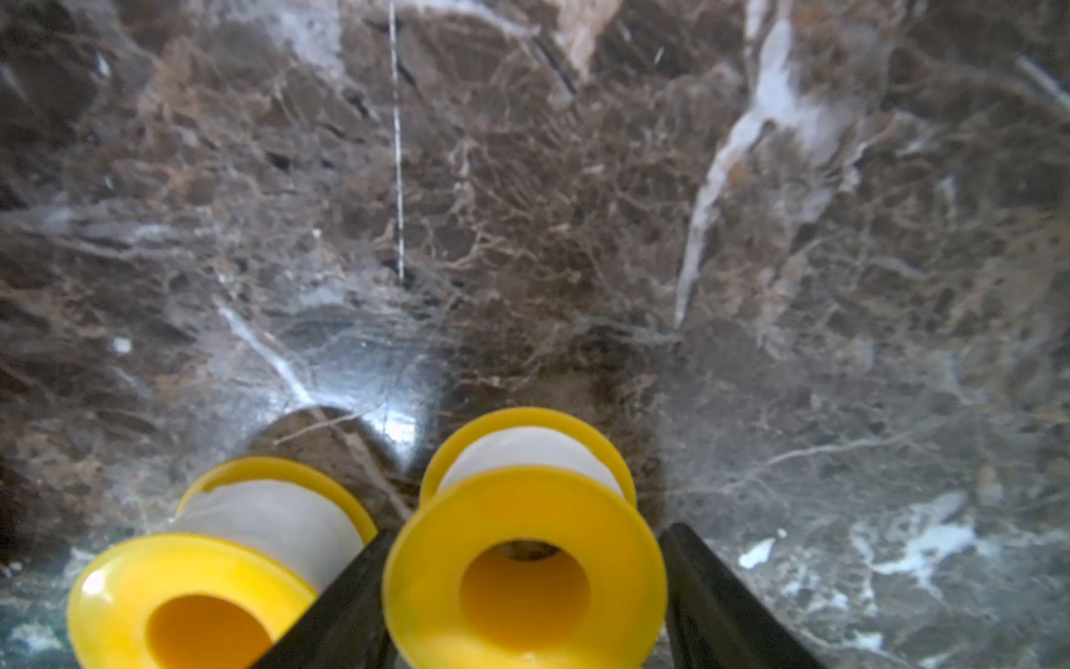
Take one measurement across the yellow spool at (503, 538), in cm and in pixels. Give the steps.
Physical span ≈ 4.6 cm
Edge pixels: (397, 538), (655, 538)
Span in pixels = 655 - 397 = 258 px
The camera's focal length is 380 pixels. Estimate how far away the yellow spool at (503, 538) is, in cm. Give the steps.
Distance = focal length * physical span / span in pixels = 380 * 4.6 / 258 = 6.8 cm
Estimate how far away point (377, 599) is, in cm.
7.7
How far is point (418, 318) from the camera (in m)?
0.088
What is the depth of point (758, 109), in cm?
7.6
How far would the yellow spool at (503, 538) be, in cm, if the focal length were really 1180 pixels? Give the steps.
Distance = focal length * physical span / span in pixels = 1180 * 4.6 / 258 = 21.0 cm
